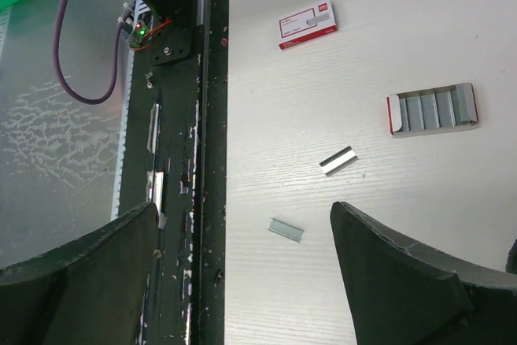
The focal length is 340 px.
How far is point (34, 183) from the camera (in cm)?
52.4
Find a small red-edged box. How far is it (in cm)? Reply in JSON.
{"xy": [310, 23], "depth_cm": 38.9}
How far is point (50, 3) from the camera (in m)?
0.64
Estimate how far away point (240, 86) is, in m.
0.42
